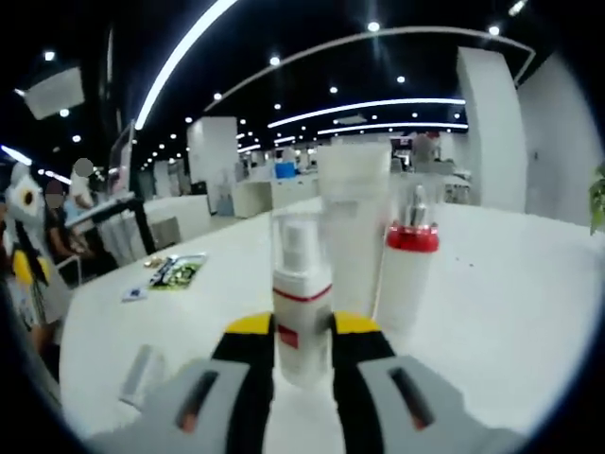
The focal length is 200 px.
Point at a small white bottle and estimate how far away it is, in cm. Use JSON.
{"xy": [301, 274], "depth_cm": 9.0}
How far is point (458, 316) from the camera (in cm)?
16.4
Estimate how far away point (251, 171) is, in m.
3.50
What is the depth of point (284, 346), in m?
0.10
